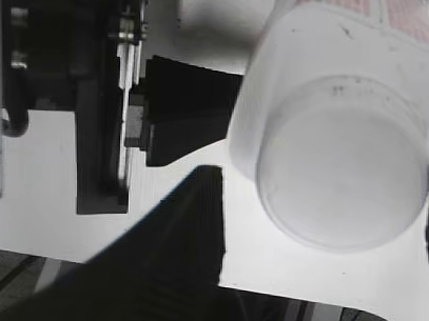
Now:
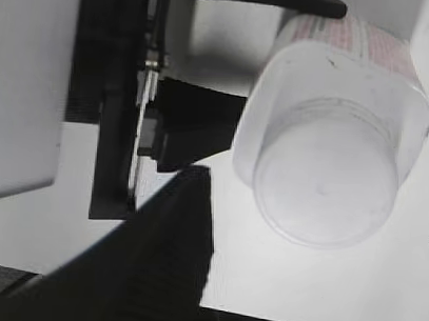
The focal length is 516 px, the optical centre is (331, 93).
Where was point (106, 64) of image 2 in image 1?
[73, 41]
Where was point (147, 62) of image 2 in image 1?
[120, 35]
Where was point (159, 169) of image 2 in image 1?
[148, 164]
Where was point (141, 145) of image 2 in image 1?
[128, 135]
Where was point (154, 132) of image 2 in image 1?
[140, 120]
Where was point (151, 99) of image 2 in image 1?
[135, 81]
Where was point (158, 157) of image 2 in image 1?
[147, 149]
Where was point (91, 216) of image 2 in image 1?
[79, 211]
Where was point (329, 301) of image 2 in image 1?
[347, 280]
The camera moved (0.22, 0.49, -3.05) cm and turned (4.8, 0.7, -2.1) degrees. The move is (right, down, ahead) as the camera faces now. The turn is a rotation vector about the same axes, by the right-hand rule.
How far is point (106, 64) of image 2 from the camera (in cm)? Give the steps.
Same point in image 1: (73, 41)
Lens distortion: small
Corrected for the turn = (73, 41) rotated by (-4.8, -0.7, 2.1) degrees = (68, 75)
Parallax in x = 68 - 106 = -38 px
Pixels from centre = 68 - 331 = -263 px
Depth = (focal length × move right - pixels from centre × move ahead) / parallax = (516 × 0.22 - (-263) × (-3.05)) / (-38) = (113.52 - 802.15) / (-38) = -688.63 / (-38) = 18.1 cm
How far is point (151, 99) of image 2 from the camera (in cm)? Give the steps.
Same point in image 1: (135, 81)
Lens distortion: small
Corrected for the turn = (135, 81) rotated by (-4.8, -0.7, 2.1) degrees = (127, 117)
Parallax in x = 127 - 151 = -24 px
Pixels from centre = 127 - 331 = -204 px
Depth = (focal length × move right - pixels from centre × move ahead) / parallax = (516 × 0.22 - (-204) × (-3.05)) / (-24) = (113.52 - 622.2) / (-24) = -508.68 / (-24) = 21.2 cm
